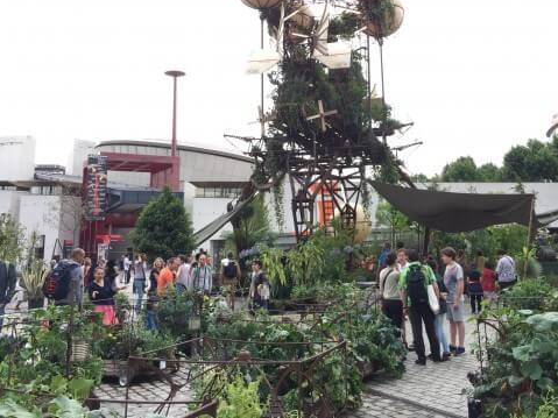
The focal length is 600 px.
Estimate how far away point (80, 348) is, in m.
6.71
